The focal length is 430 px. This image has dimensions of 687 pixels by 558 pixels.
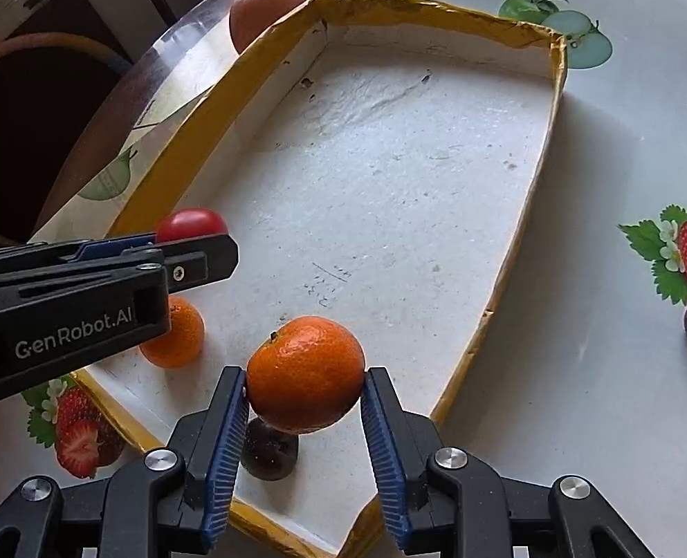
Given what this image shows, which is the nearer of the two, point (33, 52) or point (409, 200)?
point (409, 200)

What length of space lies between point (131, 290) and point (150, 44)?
126.3 centimetres

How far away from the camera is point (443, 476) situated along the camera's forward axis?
7.6cm

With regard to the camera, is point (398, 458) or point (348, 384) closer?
point (398, 458)

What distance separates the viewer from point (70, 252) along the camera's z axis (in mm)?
156

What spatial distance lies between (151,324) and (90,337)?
0.058 ft

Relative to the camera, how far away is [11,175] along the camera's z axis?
107.2cm

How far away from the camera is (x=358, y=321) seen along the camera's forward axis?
0.194m

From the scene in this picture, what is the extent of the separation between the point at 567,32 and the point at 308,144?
8.21 inches

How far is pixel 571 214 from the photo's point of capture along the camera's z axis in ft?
0.635

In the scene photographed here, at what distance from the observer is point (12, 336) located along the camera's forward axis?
6.7cm

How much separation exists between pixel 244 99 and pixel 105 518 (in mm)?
256

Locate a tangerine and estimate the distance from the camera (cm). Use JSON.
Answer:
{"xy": [305, 372], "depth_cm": 11.0}

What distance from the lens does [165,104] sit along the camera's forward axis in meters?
0.401

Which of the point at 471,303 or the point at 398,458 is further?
the point at 471,303

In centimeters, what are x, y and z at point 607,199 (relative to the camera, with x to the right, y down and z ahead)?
(14.0, -4.0, 19.1)

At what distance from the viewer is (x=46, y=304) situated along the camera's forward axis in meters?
0.073

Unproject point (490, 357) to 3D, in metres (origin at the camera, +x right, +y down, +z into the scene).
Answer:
(0.064, 0.034, 0.175)
